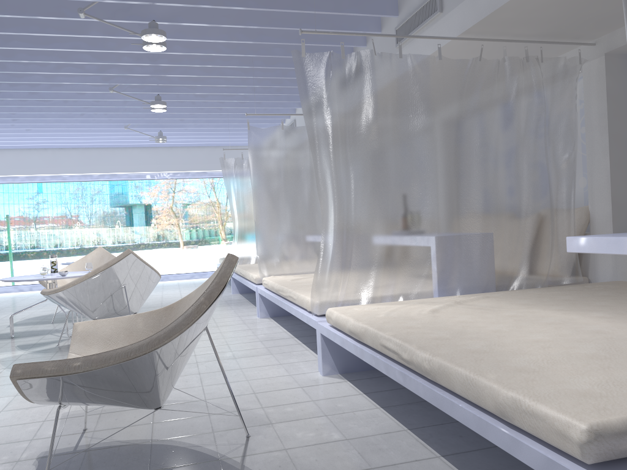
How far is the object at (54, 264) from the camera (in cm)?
501.6
